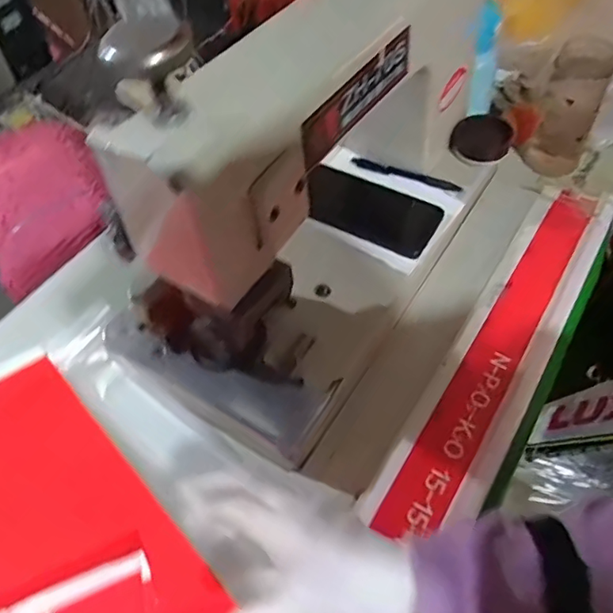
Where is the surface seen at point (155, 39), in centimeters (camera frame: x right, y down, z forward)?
(-40.1, -71.0, 148.0)

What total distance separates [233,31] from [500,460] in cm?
109.4

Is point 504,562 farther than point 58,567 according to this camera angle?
No

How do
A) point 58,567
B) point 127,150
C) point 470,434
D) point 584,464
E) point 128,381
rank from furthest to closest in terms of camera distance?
1. point 584,464
2. point 128,381
3. point 470,434
4. point 58,567
5. point 127,150

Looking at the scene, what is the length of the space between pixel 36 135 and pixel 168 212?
0.919m

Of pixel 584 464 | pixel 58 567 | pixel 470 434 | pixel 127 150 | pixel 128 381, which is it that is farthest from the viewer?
pixel 584 464

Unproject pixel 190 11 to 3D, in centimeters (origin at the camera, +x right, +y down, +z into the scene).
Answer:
(-28.6, -72.7, 137.3)

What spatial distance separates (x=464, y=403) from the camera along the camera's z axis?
0.527 meters

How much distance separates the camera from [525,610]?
1.084 ft

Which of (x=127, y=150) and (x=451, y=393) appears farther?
(x=451, y=393)

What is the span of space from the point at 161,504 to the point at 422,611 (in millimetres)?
242

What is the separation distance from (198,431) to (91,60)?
1487mm

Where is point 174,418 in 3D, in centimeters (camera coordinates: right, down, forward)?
(-12.7, 10.8, 53.8)

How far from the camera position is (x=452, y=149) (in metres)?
0.648

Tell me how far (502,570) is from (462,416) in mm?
195

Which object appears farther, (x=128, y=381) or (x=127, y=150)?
(x=128, y=381)

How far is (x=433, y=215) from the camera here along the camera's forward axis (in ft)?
1.911

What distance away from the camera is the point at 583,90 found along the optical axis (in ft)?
2.046

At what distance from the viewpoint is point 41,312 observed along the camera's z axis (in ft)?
1.966

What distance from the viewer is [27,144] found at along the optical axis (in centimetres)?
107.6

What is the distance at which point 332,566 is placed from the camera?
1.128 feet

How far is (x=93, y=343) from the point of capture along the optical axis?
22.75 inches

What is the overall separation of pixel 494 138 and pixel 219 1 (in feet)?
3.024
